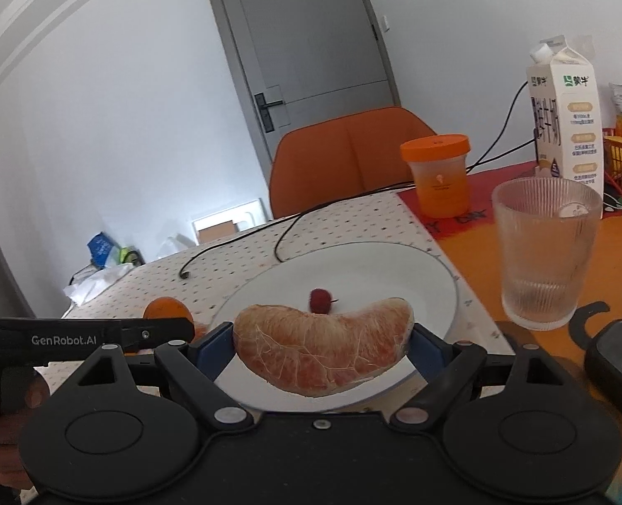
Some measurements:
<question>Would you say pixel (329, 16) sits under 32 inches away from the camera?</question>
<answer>No</answer>
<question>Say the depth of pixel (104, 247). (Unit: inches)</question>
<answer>~68.0 inches</answer>
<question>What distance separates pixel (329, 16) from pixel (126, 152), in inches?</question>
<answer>~58.7 inches</answer>
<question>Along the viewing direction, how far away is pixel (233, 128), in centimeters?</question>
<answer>~165.9 centimeters</answer>
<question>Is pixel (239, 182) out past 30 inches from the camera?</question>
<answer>Yes</answer>
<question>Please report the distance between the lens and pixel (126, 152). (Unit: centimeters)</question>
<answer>~165.4 centimeters</answer>
